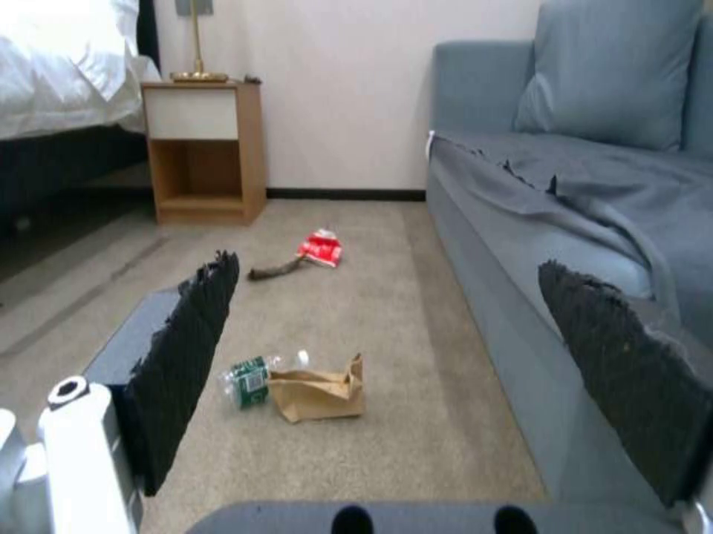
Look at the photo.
1. How far from the camera would you say the red packet near column 321, row 247 is, in m?
1.25 m.
2. Please determine whether the bottle near column 256, row 375 is closer to the camera than the point at column 372, row 219.
Yes.
3. The point at column 540, row 29 is it farther from camera than the point at column 349, row 109?
No.
4. Would you say the point at column 431, row 153 lies more than 3 m from where the camera is?
No.
